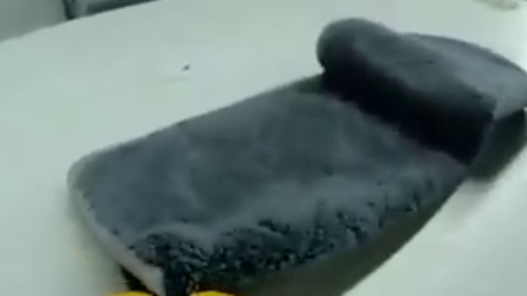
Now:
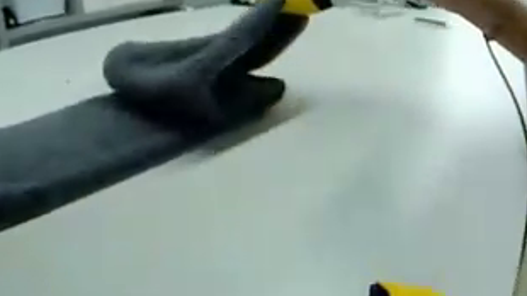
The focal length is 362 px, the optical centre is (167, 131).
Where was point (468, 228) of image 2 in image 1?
out of view
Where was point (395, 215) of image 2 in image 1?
out of view
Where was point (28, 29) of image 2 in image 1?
out of view
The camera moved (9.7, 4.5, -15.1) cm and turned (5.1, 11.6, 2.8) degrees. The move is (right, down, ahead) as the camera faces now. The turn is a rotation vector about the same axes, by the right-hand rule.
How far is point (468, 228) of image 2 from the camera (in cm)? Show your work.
Same point in image 1: out of view, so can't triangulate
Depth ≈ 17.2 cm
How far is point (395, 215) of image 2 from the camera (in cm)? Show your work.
Same point in image 1: out of view, so can't triangulate
Depth ≈ 20.2 cm
